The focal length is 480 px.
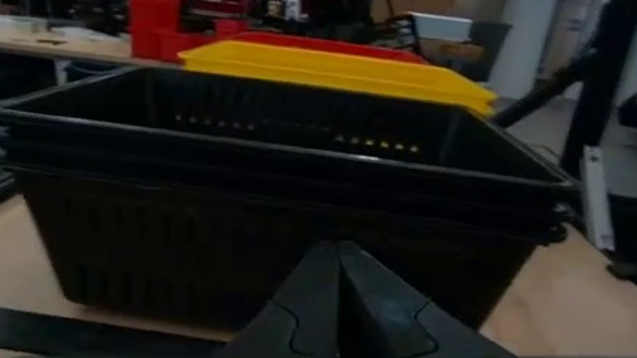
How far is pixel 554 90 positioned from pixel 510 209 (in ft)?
1.727

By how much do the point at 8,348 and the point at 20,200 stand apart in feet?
0.765

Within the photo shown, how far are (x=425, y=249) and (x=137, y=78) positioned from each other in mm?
307

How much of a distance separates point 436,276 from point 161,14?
2252 millimetres

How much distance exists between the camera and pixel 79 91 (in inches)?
13.53

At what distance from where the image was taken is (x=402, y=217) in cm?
25.7

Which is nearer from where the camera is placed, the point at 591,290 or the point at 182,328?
the point at 182,328

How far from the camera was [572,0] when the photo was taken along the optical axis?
16.184 ft

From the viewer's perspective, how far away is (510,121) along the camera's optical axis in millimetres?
740

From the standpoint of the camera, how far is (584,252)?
0.557 m

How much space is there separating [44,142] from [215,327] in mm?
159

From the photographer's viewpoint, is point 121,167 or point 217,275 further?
point 217,275

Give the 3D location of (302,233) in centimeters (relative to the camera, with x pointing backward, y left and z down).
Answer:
(-26.6, 0.9, 3.0)

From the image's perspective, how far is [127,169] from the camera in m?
0.258

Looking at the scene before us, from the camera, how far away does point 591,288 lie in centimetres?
48.5

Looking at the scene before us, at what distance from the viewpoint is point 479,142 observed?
1.280 feet

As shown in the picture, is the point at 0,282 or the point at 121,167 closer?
the point at 121,167

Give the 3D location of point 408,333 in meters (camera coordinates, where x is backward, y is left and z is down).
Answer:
(-0.067, -0.012, 0.021)

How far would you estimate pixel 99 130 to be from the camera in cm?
25.0

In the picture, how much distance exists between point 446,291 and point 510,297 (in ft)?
0.662

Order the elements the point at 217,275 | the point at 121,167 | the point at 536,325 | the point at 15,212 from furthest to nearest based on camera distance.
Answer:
the point at 15,212
the point at 536,325
the point at 217,275
the point at 121,167

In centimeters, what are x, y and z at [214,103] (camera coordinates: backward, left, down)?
(-45.8, 10.0, -7.2)

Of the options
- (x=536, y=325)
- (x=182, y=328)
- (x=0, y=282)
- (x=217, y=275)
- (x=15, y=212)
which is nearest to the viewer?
(x=217, y=275)
